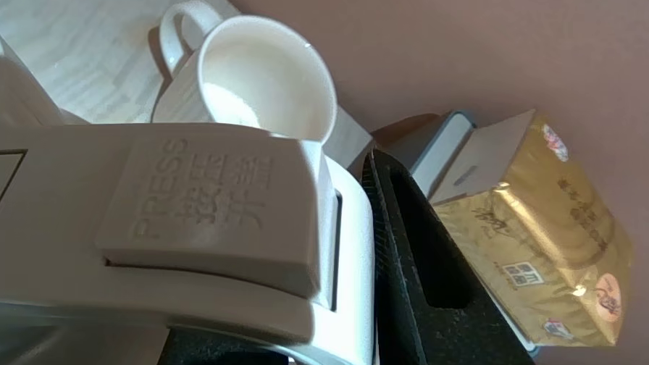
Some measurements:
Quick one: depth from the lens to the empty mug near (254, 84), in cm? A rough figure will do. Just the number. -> 31
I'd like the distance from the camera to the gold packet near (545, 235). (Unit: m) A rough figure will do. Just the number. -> 0.30
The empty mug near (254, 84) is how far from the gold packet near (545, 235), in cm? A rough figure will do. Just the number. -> 21
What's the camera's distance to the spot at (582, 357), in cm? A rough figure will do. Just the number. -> 69
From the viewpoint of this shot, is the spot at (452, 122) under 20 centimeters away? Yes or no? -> no
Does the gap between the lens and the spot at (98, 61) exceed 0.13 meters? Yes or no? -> yes
